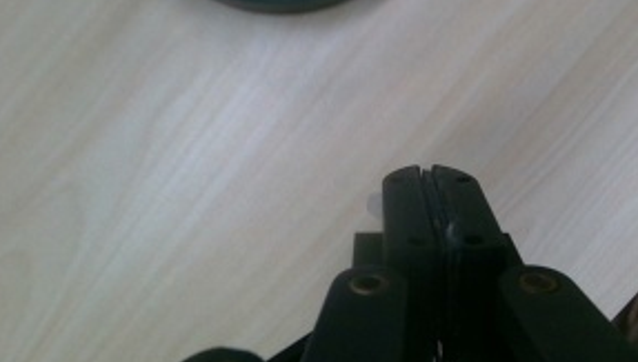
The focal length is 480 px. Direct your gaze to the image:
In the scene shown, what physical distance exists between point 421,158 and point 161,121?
0.123 metres

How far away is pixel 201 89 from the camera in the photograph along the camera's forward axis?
23.2 centimetres

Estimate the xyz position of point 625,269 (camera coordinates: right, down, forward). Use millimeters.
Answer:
(157, 46, 229)

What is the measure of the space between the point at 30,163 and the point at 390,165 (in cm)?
16.8

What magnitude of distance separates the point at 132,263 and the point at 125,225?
0.062 ft

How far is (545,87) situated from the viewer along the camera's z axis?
220mm

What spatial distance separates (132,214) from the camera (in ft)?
0.797

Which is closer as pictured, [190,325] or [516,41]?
[516,41]

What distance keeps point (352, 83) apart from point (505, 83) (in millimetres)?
73

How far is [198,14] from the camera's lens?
8.90 inches

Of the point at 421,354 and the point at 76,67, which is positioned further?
the point at 76,67

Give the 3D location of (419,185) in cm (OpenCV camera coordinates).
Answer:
(2.3, 0.1, 10.9)

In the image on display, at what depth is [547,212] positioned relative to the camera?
22.9 cm

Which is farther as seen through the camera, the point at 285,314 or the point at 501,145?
the point at 285,314

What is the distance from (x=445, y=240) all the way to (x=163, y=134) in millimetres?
183

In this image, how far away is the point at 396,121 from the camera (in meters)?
0.228

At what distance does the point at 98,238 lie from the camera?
246 mm

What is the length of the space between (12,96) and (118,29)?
58 millimetres

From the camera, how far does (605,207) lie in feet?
0.741

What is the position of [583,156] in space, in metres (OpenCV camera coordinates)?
(0.130, -0.012, 0.223)

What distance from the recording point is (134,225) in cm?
24.4
